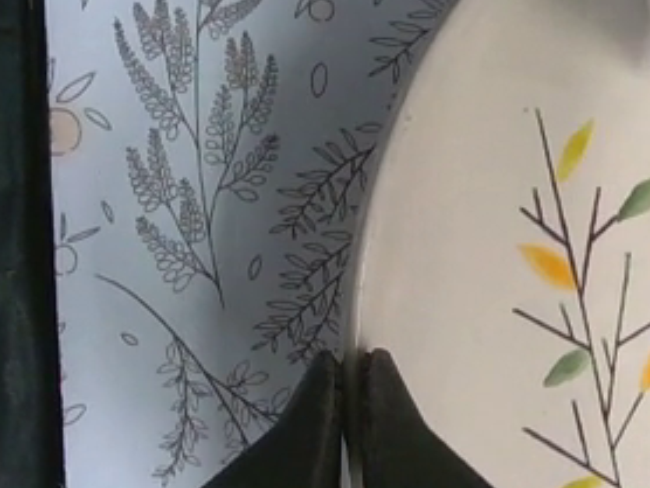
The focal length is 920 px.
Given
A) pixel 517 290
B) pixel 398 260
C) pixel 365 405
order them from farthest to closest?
pixel 517 290, pixel 398 260, pixel 365 405

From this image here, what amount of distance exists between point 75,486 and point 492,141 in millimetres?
128

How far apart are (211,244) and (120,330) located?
29 millimetres

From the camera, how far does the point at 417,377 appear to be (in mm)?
162

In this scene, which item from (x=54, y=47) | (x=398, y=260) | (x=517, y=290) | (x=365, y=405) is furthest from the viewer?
(x=54, y=47)

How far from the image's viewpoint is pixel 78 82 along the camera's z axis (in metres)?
0.211

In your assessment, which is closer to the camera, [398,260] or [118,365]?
[398,260]

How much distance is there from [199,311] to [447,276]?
0.076 meters

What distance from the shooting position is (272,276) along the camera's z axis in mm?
221

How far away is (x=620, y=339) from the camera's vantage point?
0.635 ft

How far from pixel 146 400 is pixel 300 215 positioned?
5.7 cm

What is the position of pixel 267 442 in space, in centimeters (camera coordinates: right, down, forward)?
(-0.6, 2.2, 10.3)

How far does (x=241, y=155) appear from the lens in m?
0.218

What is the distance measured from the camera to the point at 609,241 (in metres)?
0.187

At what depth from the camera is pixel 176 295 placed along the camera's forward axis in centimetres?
21.8

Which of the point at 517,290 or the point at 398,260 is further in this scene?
the point at 517,290

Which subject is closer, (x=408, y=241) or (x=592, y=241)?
(x=408, y=241)

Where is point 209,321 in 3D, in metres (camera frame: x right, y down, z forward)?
(-0.027, 0.018, 0.220)

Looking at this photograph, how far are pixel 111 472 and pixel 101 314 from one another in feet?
0.124

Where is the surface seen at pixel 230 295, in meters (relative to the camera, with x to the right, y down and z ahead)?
(-0.022, 0.012, 0.220)

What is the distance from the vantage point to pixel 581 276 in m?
0.185

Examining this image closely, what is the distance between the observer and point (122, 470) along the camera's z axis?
0.718ft

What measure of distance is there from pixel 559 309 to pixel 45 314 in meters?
0.116
